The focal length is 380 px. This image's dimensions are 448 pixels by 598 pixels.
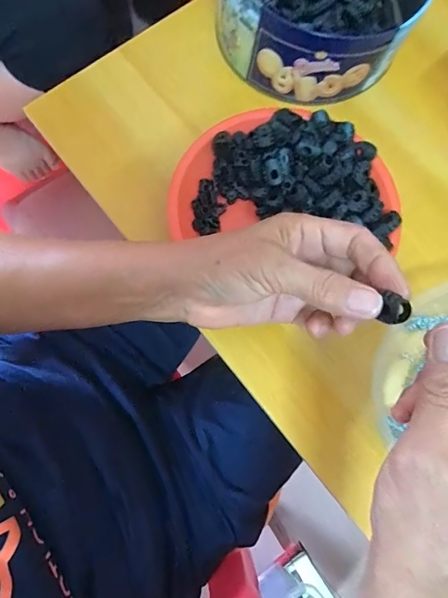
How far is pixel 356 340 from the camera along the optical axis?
336 mm

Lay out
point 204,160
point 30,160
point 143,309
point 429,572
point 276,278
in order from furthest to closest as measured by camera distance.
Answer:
1. point 30,160
2. point 204,160
3. point 143,309
4. point 276,278
5. point 429,572

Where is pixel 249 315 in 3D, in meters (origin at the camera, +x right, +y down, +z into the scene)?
(0.016, 0.012, 0.263)

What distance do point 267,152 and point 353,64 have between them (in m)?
0.111

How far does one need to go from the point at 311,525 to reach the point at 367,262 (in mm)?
686

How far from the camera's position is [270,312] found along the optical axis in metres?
0.269

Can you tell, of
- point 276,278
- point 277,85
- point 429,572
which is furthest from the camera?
point 277,85

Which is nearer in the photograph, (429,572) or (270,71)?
(429,572)

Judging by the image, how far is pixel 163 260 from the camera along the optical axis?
238 millimetres

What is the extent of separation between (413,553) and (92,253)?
24.0 cm

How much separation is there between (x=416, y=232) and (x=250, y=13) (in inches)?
9.91

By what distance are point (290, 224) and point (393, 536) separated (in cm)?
16.8

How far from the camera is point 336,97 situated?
1.270 ft

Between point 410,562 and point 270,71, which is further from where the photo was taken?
point 270,71

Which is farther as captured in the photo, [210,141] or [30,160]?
[30,160]

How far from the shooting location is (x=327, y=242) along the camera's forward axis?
0.236 meters

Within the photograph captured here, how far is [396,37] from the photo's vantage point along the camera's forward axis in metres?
0.337

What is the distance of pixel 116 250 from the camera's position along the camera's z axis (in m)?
0.254

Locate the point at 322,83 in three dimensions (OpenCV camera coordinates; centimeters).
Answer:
(8.8, -20.0, 36.3)

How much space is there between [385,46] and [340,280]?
0.250m

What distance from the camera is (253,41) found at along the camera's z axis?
35.0cm

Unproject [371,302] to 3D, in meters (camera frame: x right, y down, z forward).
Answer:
(0.078, 0.002, 0.211)

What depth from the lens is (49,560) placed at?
221 mm
